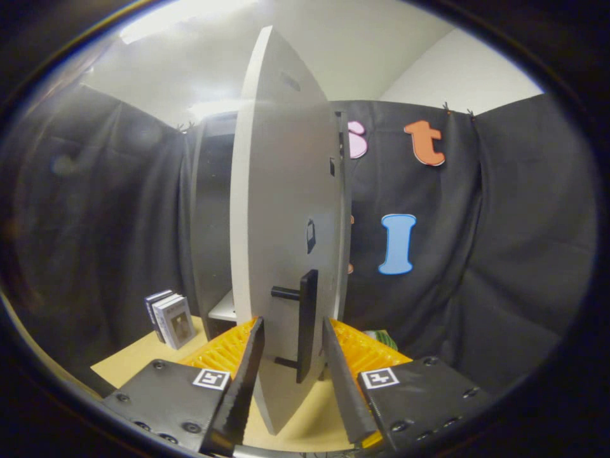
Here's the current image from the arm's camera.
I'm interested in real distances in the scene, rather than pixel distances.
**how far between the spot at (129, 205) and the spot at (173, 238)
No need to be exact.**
33 centimeters

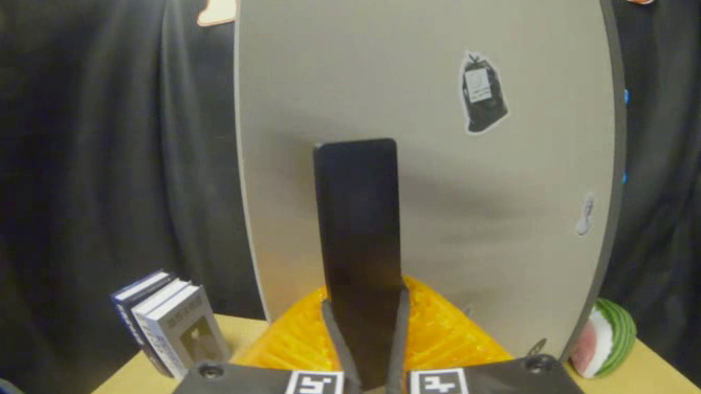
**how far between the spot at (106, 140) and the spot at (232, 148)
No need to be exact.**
33 centimeters

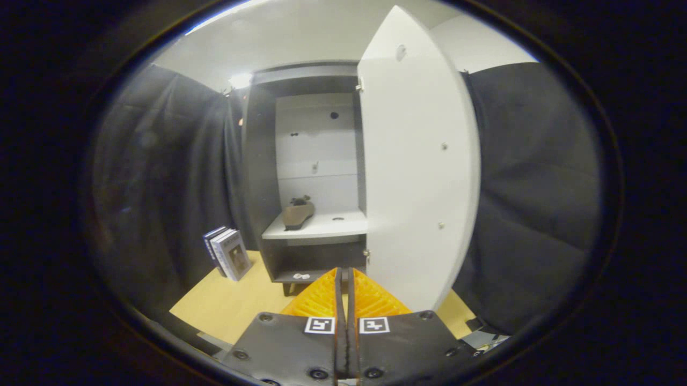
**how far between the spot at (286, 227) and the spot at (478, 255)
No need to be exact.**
111 centimeters

